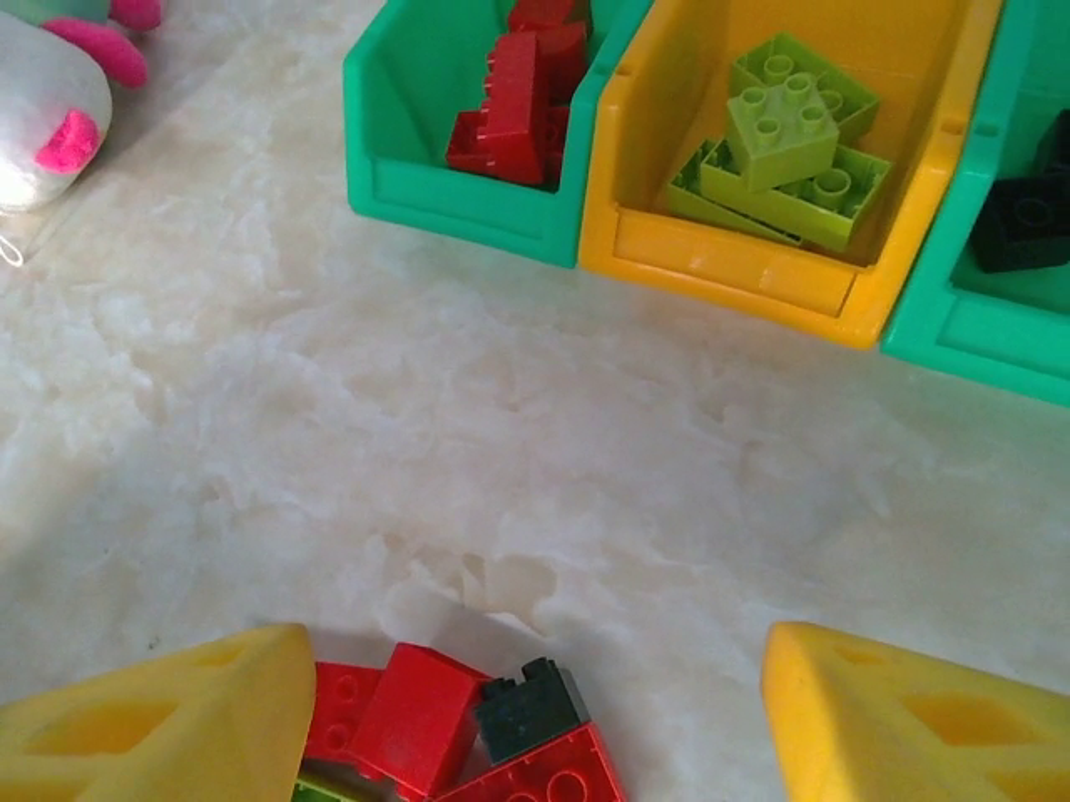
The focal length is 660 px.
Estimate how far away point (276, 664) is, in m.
0.081
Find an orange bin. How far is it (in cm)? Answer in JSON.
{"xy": [920, 50], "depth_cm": 29.6}
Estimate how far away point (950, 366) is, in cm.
23.1
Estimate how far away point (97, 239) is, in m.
0.385
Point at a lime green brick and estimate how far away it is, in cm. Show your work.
Pixel: (781, 126)
Edge pixels: (769, 87), (795, 178)
Span in pixels = √((795 - 769)² + (178 - 87)²) = 95 px
True span ≈ 3.6 cm
Distance from the camera = focal length · true span / span in pixels = 660 · 3.6 / 95 = 25.0 cm
